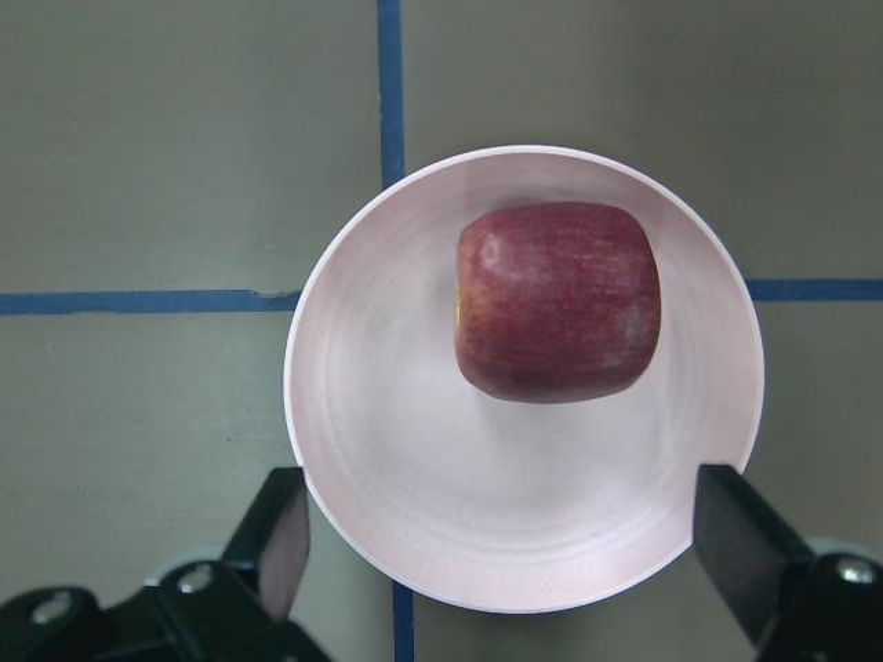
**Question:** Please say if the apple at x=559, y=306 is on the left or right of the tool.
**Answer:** Right

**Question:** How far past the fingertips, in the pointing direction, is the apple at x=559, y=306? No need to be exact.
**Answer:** Approximately 5 centimeters

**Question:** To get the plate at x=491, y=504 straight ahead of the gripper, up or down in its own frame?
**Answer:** Down

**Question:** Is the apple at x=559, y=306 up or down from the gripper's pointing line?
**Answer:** Up

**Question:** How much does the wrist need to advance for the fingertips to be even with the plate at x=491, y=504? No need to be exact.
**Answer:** Approximately 12 centimeters

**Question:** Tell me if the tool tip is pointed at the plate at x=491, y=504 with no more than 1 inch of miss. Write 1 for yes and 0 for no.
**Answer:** 0

